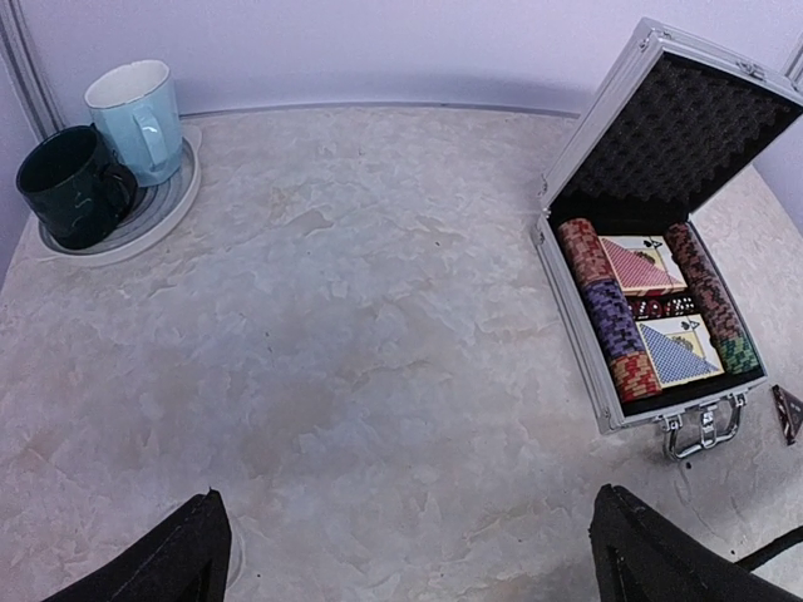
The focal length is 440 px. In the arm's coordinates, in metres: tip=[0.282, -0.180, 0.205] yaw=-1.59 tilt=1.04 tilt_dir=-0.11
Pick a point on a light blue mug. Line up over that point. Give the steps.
Light blue mug: pixel (138, 113)
Where the gripper would land: (363, 546)
Offset right in the image ≈ -0.205 m
Offset up in the image ≈ 0.290 m
Image right, in the arm's axes = (cos(yaw), sin(yaw)) = (cos(-1.59), sin(-1.59)) = (-0.019, -1.000)
Image up, in the arm's axes = (-sin(yaw), cos(yaw)) = (1.000, -0.019)
Move = offset right · image right + offset up · image up = -0.205 · (-0.019, -1.000) + 0.290 · (1.000, -0.019) = (0.294, 0.199) m
Goal = tip + move = (0.282, -0.180) + (0.294, 0.199) = (0.576, 0.019) m
Distance to move = √(0.294² + 0.199²) = 0.355 m
Lined up before the move (within 0.02 m)? 0.355 ≥ 0.02, so no
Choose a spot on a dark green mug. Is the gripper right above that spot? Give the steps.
Dark green mug: pixel (69, 188)
Where the gripper would land: (363, 546)
Offset right in the image ≈ -0.255 m
Offset up in the image ≈ 0.228 m
Image right, in the arm's axes = (cos(yaw), sin(yaw)) = (cos(-1.59), sin(-1.59)) = (-0.019, -1.000)
Image up, in the arm's axes = (-sin(yaw), cos(yaw)) = (1.000, -0.019)
Move = offset right · image right + offset up · image up = -0.255 · (-0.019, -1.000) + 0.228 · (1.000, -0.019) = (0.233, 0.251) m
Goal = tip + move = (0.282, -0.180) + (0.233, 0.251) = (0.515, 0.071) m
Distance to move = √(0.233² + 0.251²) = 0.342 m
Lined up (within 0.02 m)? 0.342 ≥ 0.02, so no
